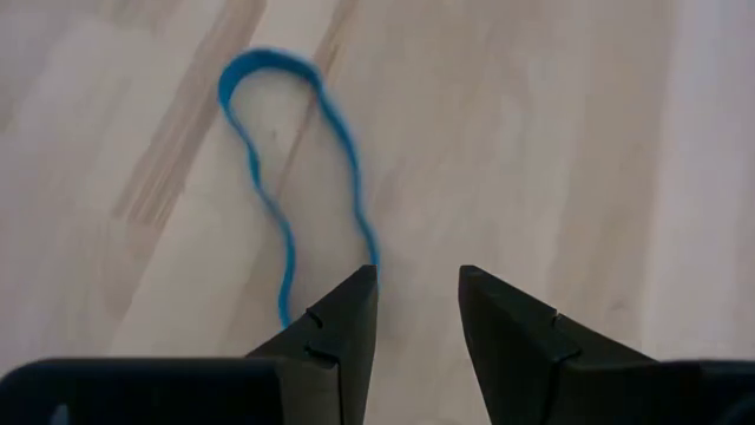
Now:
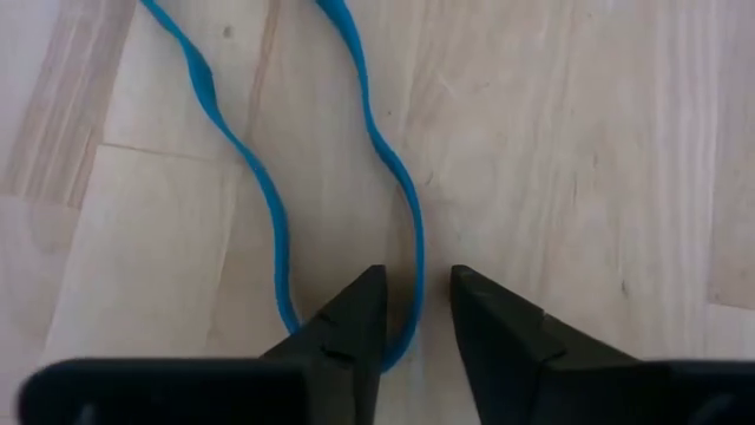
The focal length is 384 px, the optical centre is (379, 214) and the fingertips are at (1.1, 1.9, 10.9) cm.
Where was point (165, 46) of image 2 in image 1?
[233, 140]
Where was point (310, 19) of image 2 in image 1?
[326, 134]
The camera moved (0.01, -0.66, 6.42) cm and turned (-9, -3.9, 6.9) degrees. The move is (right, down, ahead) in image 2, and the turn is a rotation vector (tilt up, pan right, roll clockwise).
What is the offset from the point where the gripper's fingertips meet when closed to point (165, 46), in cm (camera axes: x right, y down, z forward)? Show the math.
Same point in image 1: (233, 140)
Lens distortion: small
With the camera's turn undone = (233, 140) rotated by (9, 3.9, -6.9) degrees = (246, 95)
Shift in x = 246 - 165 = 81 px
Pixels from centre = 246 - 379 = -133 px
Depth = (focal length · move right - pixels from centre · move ahead) / shift = (384 · 0.01 - (-133) · 6.42) / 81 = (3.84 - (-853.86)) / 81 = 857.7 / 81 = 10.6 cm
Right of the camera = (x - centre x) · depth / focal length = (165 - 379) · 10.6 / 384 = -5.9 cm
Down from the camera = (y - centre y) · depth / focal length = (46 - 214) · 10.6 / 384 = -4.6 cm
Offset = (right, down, depth) - fingertips = (-5.9, -4.6, 10.6) - (1.1, 1.9, 10.9) = (-7.0, -6.5, -0.3) cm
Between the fingers? no
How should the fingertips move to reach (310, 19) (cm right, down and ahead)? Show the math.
Same point in image 1: (326, 134)
Lens distortion: small
With the camera's turn undone = (326, 134) rotated by (9, 3.9, -6.9) degrees = (337, 75)
Shift in y = 75 - 19 = 56 px
Pixels from centre = 75 - 214 = -139 px
Depth = (focal length · move down - pixels from centre · move ahead) / shift = (384 · (-0.66) - (-139) · 6.42) / 56 = (-253.44 - (-892.38)) / 56 = 638.94 / 56 = 11.4 cm
Right of the camera = (x - centre x) · depth / focal length = (310 - 379) · 11.4 / 384 = -2.0 cm
Down from the camera = (y - centre y) · depth / focal length = (19 - 214) · 11.4 / 384 = -5.8 cm
Offset = (right, down, depth) - fingertips = (-2.0, -5.8, 11.4) - (1.1, 1.9, 10.9) = (-3.1, -7.7, 0.5) cm
Between the fingers? no
